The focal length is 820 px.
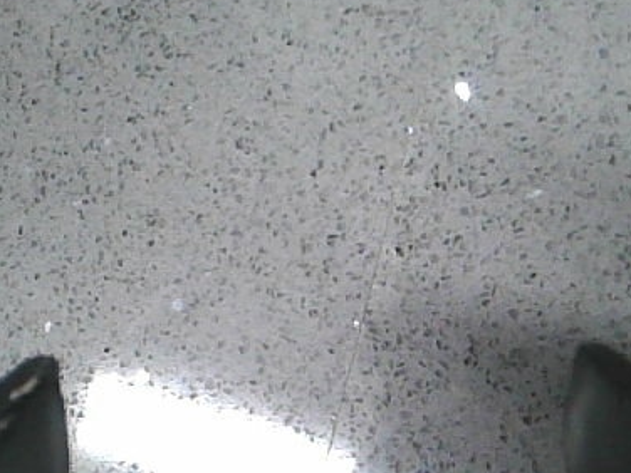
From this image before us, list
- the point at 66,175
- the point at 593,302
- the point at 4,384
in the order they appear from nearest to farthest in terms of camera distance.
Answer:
the point at 4,384, the point at 593,302, the point at 66,175

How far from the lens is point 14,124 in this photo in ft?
0.993

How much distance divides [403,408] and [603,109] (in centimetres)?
10.9

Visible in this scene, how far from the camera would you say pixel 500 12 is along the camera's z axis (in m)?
0.265

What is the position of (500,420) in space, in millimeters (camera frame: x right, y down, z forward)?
(54, 53, 245)

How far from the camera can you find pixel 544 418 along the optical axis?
243 millimetres

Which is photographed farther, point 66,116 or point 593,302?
point 66,116

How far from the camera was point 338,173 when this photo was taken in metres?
0.270

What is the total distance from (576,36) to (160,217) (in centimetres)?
14.9

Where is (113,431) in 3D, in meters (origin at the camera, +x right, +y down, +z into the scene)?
(-0.066, 0.063, 0.274)

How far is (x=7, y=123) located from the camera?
303 millimetres

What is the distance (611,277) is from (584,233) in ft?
0.048

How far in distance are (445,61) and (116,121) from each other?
11.7 centimetres

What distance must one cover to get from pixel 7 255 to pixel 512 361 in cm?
17.6

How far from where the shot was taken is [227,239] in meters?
0.275

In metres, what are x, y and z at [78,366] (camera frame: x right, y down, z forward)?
(-0.079, 0.043, 0.281)

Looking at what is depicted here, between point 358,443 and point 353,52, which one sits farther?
point 353,52

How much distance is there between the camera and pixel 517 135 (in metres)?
0.257

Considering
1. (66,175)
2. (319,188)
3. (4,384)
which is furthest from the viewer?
(66,175)

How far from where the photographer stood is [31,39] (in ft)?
1.007

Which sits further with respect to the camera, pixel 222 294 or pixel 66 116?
pixel 66 116

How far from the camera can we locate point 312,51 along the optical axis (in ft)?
0.914

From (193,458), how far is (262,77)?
127 mm
